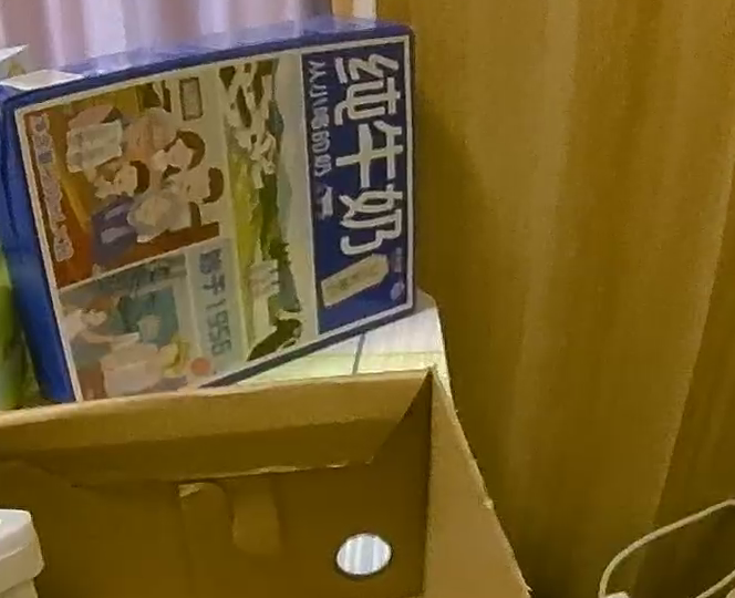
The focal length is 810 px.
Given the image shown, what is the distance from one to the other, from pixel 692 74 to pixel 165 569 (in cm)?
54.5

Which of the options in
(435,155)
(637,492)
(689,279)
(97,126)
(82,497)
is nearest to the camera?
(82,497)

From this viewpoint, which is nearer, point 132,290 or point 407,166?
point 132,290

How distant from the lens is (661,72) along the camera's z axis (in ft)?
2.05

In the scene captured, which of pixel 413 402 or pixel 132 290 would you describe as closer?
pixel 413 402

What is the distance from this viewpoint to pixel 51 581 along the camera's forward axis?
34.6 centimetres

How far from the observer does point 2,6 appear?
131.1 cm

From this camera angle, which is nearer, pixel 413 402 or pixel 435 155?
pixel 413 402

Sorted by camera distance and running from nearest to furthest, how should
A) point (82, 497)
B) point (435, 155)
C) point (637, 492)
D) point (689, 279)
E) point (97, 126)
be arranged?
point (82, 497) → point (97, 126) → point (435, 155) → point (689, 279) → point (637, 492)

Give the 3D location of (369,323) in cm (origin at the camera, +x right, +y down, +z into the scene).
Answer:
(0.1, 1.9, 62.8)

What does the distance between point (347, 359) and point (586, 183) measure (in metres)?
0.25

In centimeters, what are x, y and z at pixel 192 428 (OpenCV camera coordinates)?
(-6.9, 5.0, 32.2)

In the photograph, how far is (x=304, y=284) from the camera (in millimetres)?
576

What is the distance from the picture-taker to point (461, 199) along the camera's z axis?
66.7 centimetres

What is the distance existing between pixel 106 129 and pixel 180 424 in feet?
0.69

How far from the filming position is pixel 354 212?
1.908 feet

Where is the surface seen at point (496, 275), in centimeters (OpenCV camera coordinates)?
(10.8, -2.2, 69.6)

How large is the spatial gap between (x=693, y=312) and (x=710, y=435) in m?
0.14

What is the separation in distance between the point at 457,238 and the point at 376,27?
204mm

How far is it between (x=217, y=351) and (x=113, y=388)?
76 millimetres

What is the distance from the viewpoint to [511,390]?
745mm

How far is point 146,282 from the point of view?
19.63 inches

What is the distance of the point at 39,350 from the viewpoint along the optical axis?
519 millimetres
